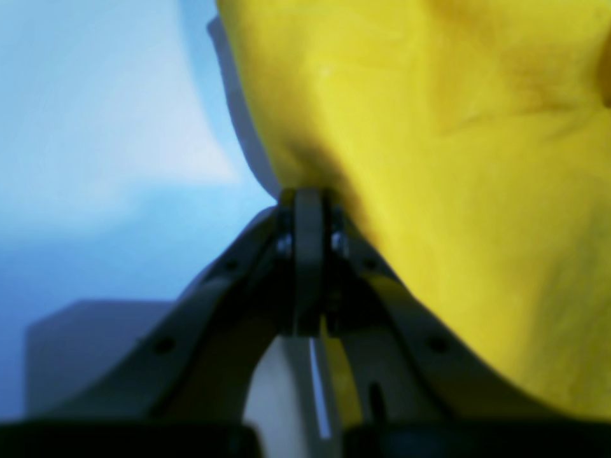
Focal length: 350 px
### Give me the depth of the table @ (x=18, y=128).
105mm

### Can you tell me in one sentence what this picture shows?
A black gripper is seen up close over a rumpled yellow cloth lying on a pale bluish surface.

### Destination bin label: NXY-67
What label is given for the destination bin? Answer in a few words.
NXY-67

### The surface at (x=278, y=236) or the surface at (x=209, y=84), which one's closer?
The surface at (x=278, y=236)

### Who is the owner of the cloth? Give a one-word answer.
Unknown

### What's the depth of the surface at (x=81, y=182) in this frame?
109mm

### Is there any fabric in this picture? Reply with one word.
Yes

